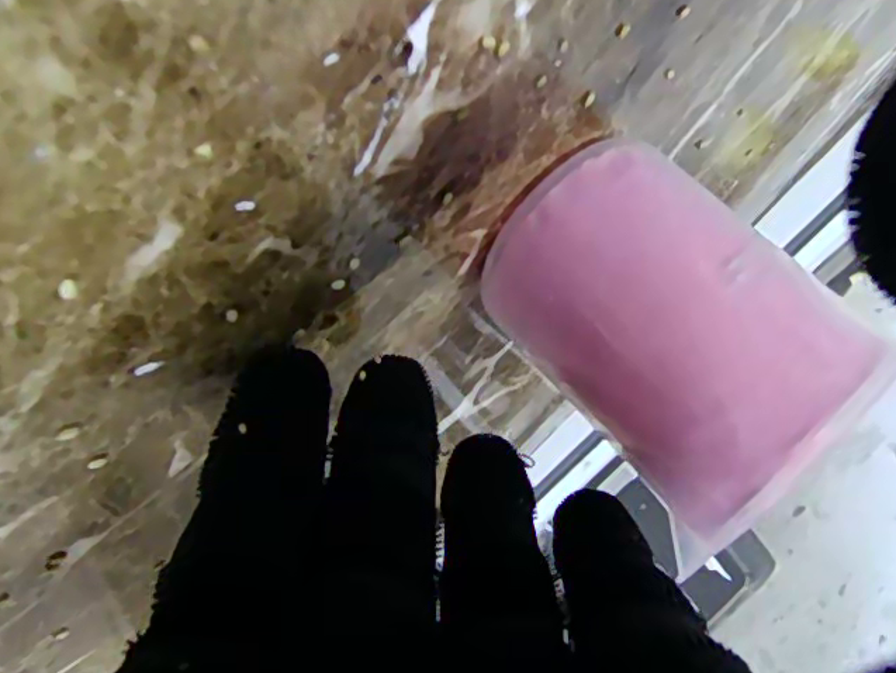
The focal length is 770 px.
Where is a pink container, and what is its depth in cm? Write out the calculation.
Position in the image: (723, 365)
Edges: (528, 192), (799, 471)
Size in the image = sqrt((799 - 528)**2 + (471 - 192)**2) = 389 px
Real size ~ 8.0 cm
Depth = focal length * real size / size in the image = 770 * 8.0 / 389 = 15.8 cm
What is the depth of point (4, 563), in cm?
13.0
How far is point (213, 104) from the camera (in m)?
0.094
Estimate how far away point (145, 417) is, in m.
0.131
